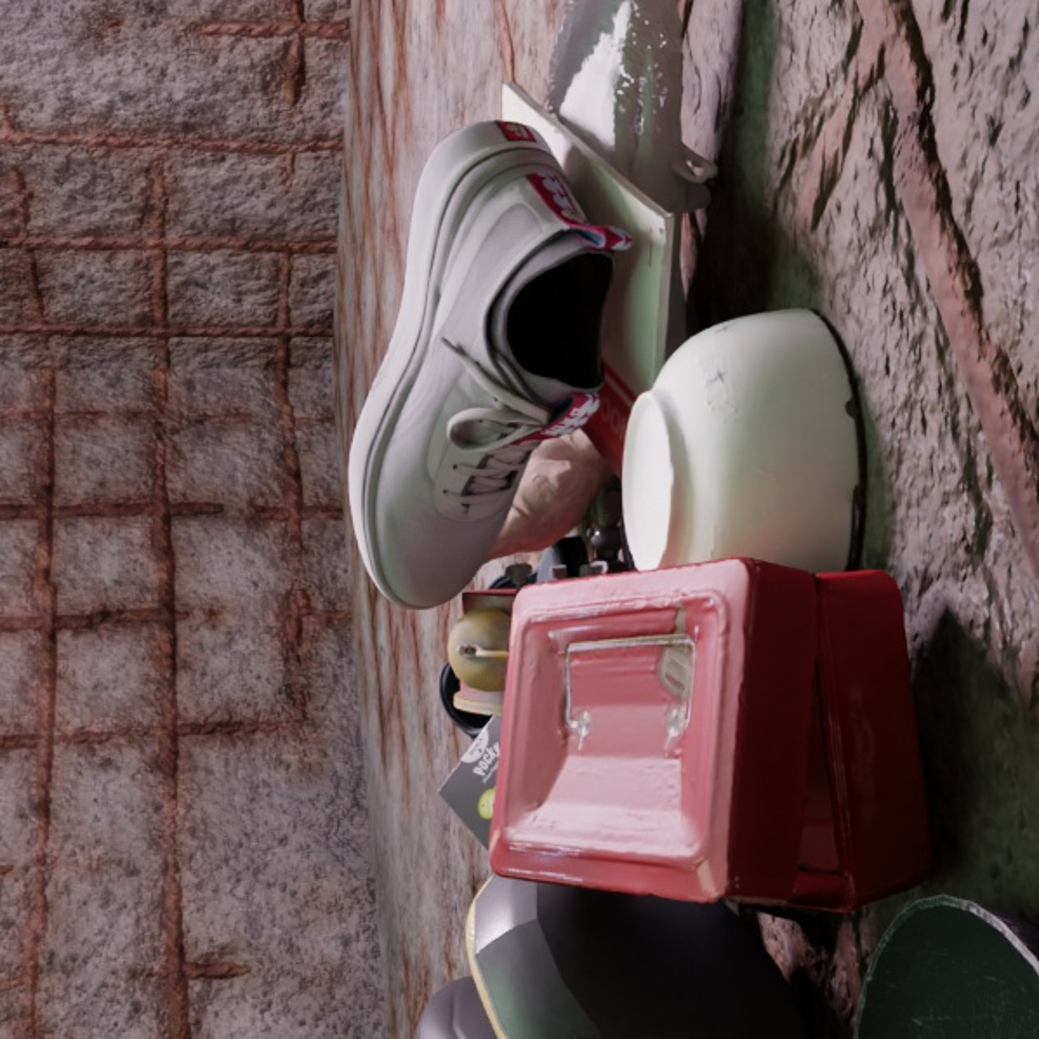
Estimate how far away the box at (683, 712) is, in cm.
62.2
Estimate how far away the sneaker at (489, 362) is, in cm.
80.4
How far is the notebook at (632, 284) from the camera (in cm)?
82.4
